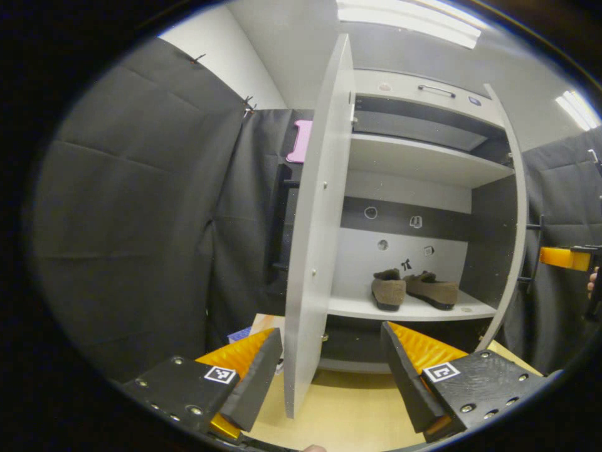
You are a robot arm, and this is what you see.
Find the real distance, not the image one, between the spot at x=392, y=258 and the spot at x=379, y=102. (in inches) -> Approx. 22.4 inches.
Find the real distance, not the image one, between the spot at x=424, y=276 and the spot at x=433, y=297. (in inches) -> Approx. 3.6 inches.
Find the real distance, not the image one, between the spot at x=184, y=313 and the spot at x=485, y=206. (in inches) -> Approx. 57.1 inches.
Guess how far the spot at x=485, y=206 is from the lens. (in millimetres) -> Approx. 442 millimetres.
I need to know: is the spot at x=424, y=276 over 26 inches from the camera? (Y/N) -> N.
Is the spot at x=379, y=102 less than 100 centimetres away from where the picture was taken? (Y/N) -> Y.
